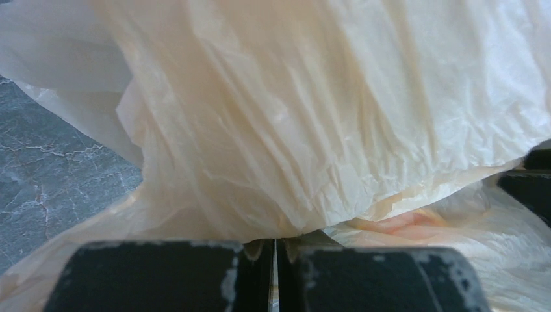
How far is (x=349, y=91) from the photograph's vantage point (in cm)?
10.5

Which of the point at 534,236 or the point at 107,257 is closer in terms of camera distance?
the point at 107,257

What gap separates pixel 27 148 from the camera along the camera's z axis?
0.459ft

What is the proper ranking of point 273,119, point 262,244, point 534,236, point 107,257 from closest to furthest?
point 107,257, point 262,244, point 273,119, point 534,236

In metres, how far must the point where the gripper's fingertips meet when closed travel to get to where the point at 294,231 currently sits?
0.062

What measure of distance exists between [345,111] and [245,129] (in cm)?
3.8

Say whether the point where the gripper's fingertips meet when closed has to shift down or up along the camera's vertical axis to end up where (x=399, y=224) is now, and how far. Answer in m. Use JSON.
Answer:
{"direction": "down", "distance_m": 0.019}

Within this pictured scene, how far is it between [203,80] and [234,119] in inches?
0.71

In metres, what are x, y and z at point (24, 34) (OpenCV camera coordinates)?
(-0.122, -0.059, 0.133)

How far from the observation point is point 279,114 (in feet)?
0.330

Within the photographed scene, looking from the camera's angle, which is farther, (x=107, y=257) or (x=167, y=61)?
(x=167, y=61)

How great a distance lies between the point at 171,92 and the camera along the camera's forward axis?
10.5 cm

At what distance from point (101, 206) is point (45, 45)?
0.083 m

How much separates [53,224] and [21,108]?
0.061 meters

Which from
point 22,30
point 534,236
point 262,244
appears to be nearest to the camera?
point 262,244

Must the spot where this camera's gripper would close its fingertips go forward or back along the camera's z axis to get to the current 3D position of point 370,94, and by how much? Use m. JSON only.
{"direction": "back", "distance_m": 0.043}

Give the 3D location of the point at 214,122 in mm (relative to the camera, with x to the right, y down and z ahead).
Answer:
(-24, -13, 103)

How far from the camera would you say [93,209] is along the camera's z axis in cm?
14.7

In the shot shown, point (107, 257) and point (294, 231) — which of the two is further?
point (294, 231)

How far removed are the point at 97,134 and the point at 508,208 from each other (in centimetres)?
23.9

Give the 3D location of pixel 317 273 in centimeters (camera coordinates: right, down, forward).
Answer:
(0.4, 1.3, 3.1)

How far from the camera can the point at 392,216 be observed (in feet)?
0.498

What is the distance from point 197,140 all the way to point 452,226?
5.87 inches

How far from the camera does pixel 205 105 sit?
4.06 inches

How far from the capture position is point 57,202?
0.143 meters

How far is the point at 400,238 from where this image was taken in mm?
153

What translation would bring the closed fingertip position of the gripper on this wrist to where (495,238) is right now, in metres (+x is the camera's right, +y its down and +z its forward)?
(0.128, 0.029, 0.014)
